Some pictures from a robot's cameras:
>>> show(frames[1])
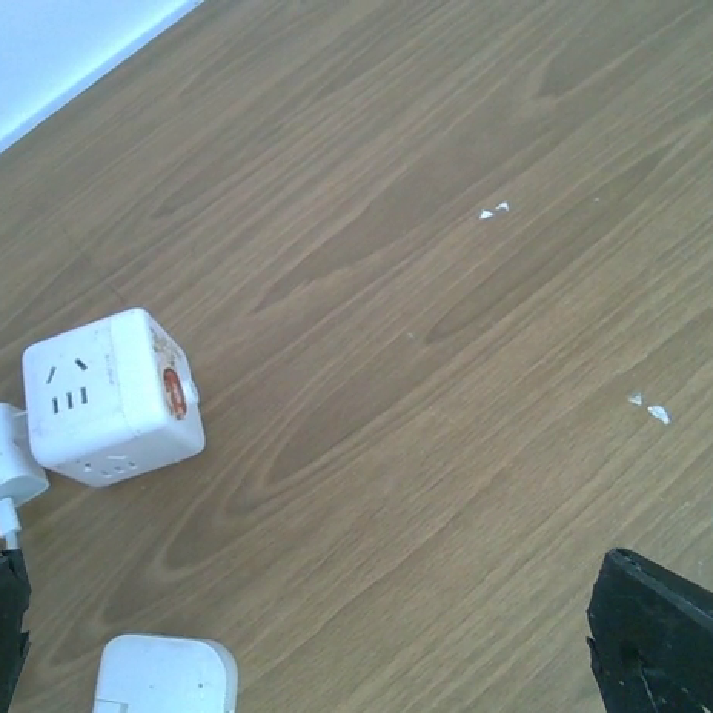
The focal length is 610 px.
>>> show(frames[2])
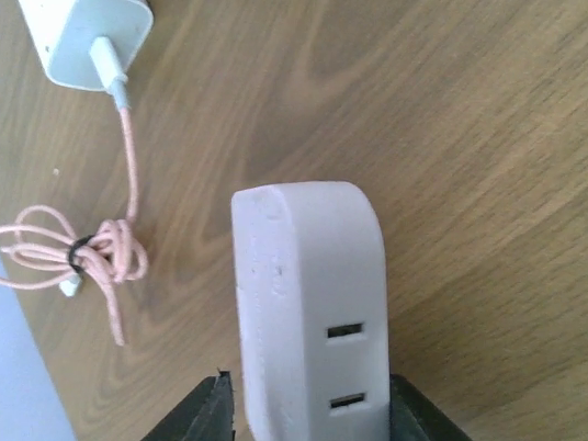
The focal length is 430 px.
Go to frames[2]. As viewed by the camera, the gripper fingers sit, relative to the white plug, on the right.
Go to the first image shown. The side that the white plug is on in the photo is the left.
